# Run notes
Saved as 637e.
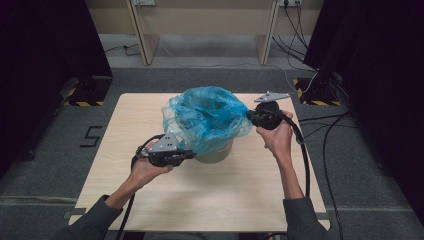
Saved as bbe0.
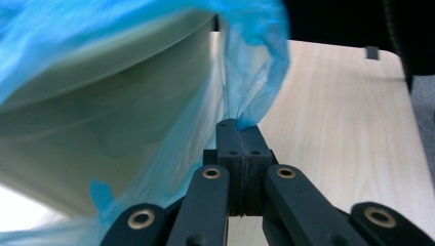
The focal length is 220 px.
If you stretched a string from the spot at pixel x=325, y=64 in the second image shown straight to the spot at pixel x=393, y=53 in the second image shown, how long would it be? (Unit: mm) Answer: Estimated: 137 millimeters.
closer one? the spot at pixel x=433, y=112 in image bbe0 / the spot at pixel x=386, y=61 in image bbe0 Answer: Going with the spot at pixel x=386, y=61 in image bbe0.
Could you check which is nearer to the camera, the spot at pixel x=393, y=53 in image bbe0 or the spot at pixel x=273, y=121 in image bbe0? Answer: Pretty sure it's the spot at pixel x=273, y=121 in image bbe0.
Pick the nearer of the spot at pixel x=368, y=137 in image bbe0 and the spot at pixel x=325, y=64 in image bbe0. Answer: Going with the spot at pixel x=368, y=137 in image bbe0.
